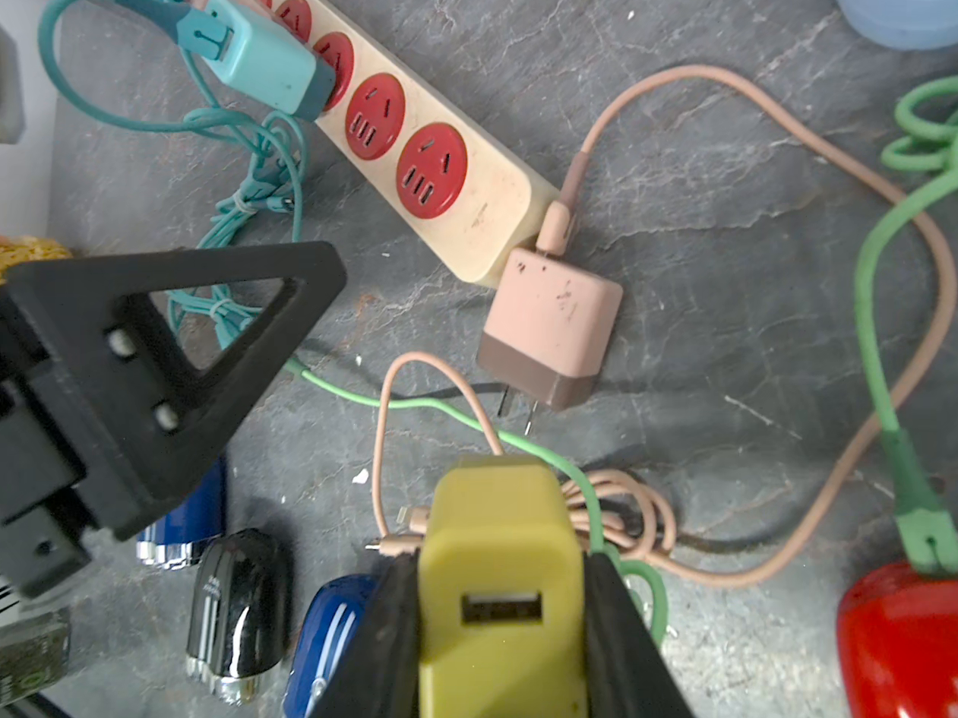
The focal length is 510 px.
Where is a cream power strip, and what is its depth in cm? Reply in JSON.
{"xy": [464, 191], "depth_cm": 20.0}
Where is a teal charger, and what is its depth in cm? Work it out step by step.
Pixel: (267, 64)
Edges: (246, 94), (281, 25)
Size in the image = sqrt((281 - 246)**2 + (94 - 25)**2) = 77 px
Real size ~ 3.1 cm
Depth = focal length * real size / size in the image = 510 * 3.1 / 77 = 20.5 cm
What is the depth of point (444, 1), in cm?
25.5
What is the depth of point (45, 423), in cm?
12.0
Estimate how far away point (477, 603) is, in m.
0.073
